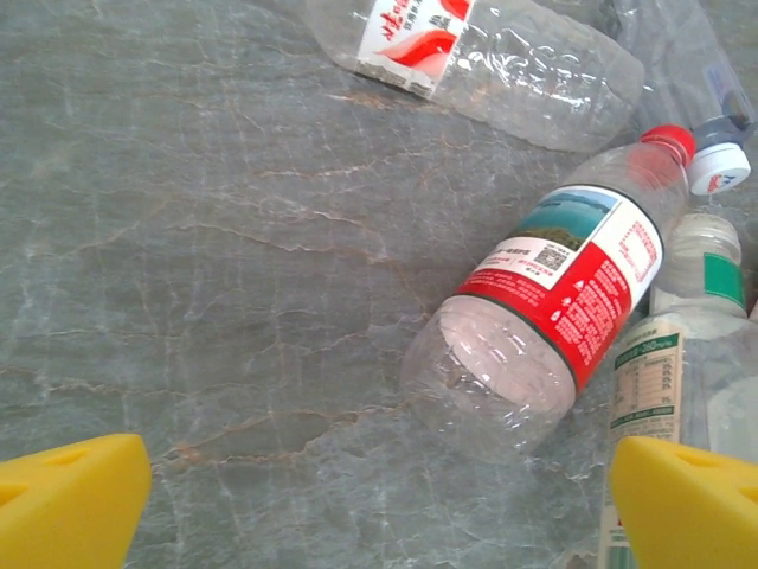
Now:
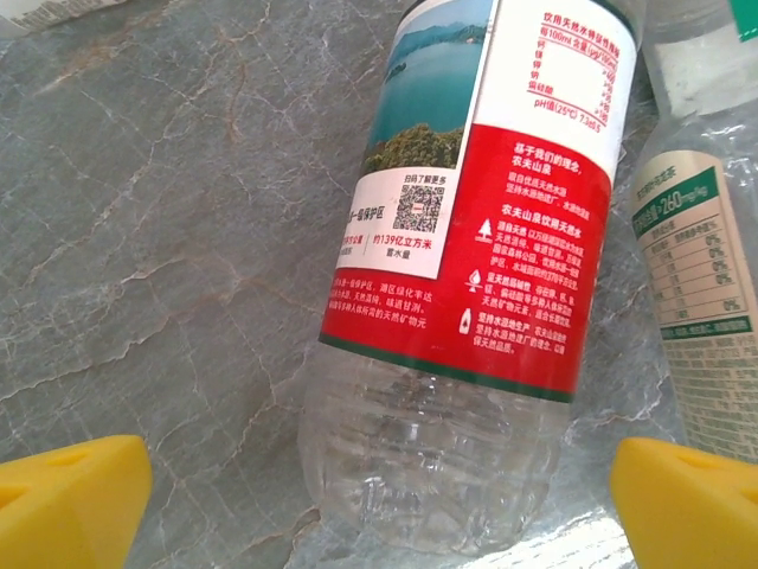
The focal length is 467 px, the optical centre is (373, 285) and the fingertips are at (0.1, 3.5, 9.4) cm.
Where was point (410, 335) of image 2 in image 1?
[527, 305]
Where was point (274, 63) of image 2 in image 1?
[461, 168]
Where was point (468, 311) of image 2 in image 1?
[558, 312]
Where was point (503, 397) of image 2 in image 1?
[559, 361]
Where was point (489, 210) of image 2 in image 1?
[584, 277]
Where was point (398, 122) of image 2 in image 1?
[548, 223]
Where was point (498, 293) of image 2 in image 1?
[574, 313]
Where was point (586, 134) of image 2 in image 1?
[633, 279]
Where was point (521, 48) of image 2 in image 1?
[622, 226]
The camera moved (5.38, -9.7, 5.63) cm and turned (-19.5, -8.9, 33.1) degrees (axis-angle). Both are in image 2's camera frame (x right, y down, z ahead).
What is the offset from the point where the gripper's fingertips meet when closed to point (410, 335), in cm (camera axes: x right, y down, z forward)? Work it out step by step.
In image 1: (527, 305)
Lens distortion: small
With the camera's turn undone = (527, 305) rotated by (19.5, 8.9, -33.1) degrees = (560, 20)
Disparity in y = 20 - 335 = -315 px
Pixels from centre = 20 - 285 = -265 px
Depth = (focal length · move down - pixels from centre · move ahead) / disparity = (467 · (-9.7) - (-265) · 5.63) / (-315) = (-4529.9 - (-1491.95)) / (-315) = -3037.95 / (-315) = 9.6 cm
Right of the camera = (x - centre x) · depth / focal length = (410 - 373) · 9.6 / 467 = 0.8 cm
Down from the camera = (y - centre y) · depth / focal length = (335 - 285) · 9.6 / 467 = 1.0 cm
Offset = (right, down, depth) - fingertips = (0.8, 1.0, 9.6) - (0.1, 3.5, 9.4) = (0.7, -2.5, 0.2) cm
Between the fingers? no
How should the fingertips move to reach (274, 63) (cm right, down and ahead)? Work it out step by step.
In image 1: (461, 168)
Lens distortion: small
With the camera's turn undone = (461, 168) rotated by (19.5, 8.9, -33.1) degrees = (410, -85)
Disparity in y = -85 - 63 = -148 px
Pixels from centre = -85 - 285 = -370 px
Depth = (focal length · move down - pixels from centre · move ahead) / disparity = (467 · (-9.7) - (-370) · 5.63) / (-148) = (-4529.9 - (-2083.1)) / (-148) = -2446.8 / (-148) = 16.5 cm
Right of the camera = (x - centre x) · depth / focal length = (274 - 373) · 16.5 / 467 = -3.5 cm
Down from the camera = (y - centre y) · depth / focal length = (63 - 285) · 16.5 / 467 = -7.8 cm
Offset = (right, down, depth) - fingertips = (-3.5, -7.8, 16.5) - (0.1, 3.5, 9.4) = (-3.6, -11.3, 7.1) cm
Between the fingers? no
